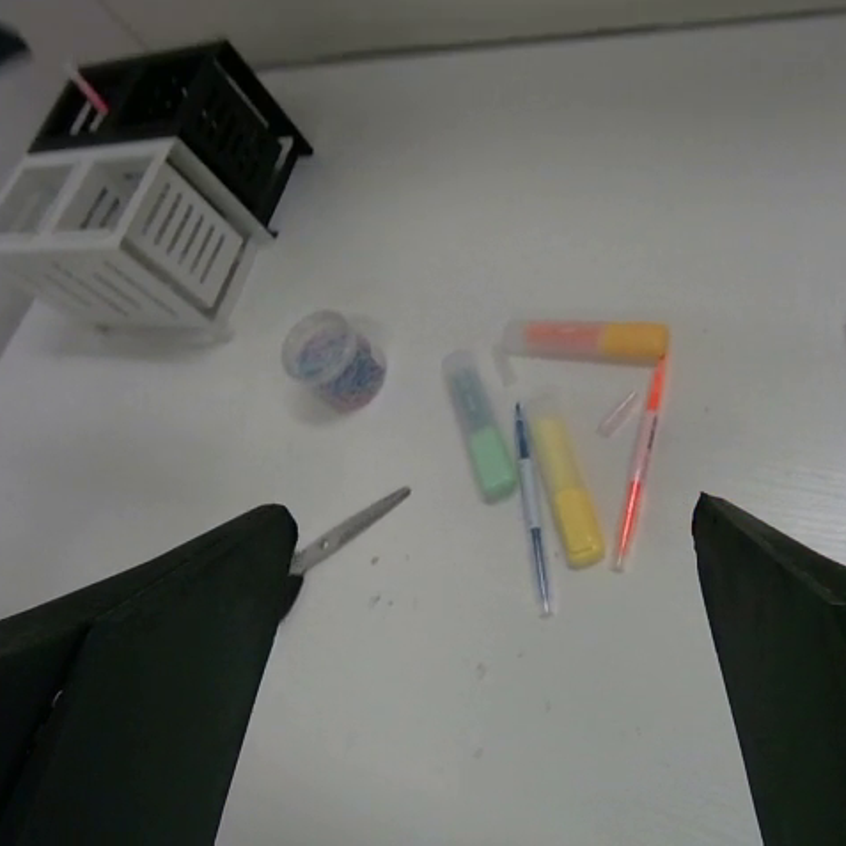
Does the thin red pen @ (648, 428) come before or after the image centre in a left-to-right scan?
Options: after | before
after
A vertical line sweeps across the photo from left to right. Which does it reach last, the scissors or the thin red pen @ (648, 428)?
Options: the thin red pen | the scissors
the thin red pen
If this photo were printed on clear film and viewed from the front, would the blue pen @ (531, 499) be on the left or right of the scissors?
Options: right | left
right
